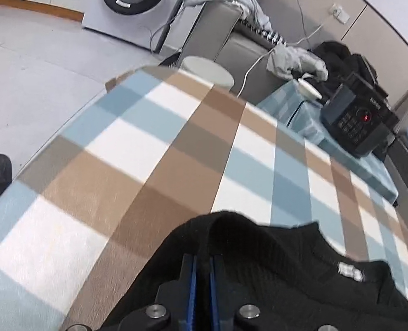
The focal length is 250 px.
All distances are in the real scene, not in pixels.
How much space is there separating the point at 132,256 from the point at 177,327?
13.3cm

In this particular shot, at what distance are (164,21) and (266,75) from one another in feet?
2.681

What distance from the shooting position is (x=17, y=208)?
168 millimetres

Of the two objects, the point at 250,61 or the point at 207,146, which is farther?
the point at 250,61

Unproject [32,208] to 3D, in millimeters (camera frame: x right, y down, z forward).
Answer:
(-142, 31, 176)

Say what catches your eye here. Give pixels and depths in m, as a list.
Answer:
- checked counter (135,167): 0.258 m

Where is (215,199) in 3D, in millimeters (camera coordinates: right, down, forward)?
(13, 37, 277)

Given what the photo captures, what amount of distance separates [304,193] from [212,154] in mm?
155

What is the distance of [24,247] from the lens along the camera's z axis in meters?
0.152

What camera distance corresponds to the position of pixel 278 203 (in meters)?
0.324

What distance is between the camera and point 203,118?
38.1 centimetres

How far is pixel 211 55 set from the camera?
4.869 ft

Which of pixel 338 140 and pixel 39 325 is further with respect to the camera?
pixel 338 140

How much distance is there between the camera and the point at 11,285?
0.419ft

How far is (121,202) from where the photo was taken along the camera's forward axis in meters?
0.221

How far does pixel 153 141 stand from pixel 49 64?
1.373 meters

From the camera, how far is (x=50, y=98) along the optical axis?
104.7cm

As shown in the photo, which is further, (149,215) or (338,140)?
(338,140)
